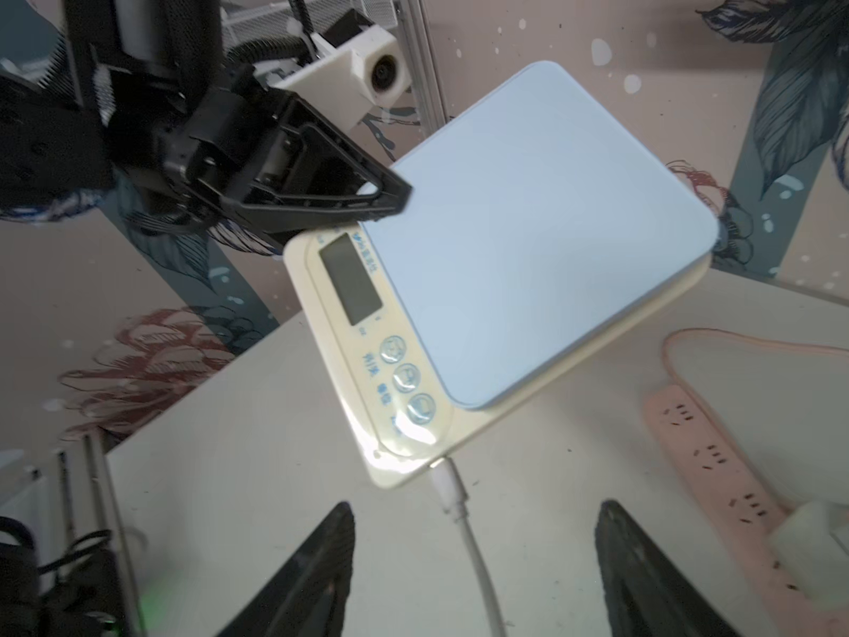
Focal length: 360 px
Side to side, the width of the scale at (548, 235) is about 16.7 cm.
